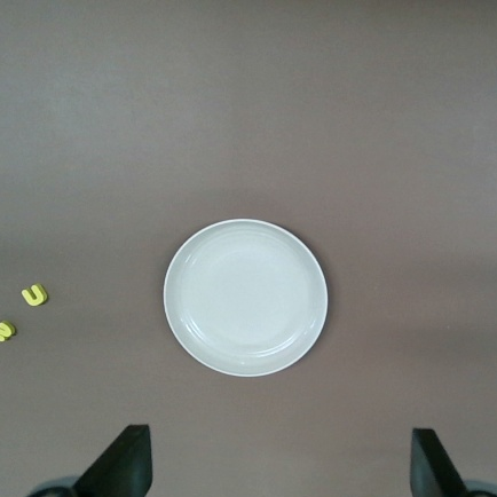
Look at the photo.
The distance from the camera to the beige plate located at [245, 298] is 0.560 m.
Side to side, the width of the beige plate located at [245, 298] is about 0.201 m.
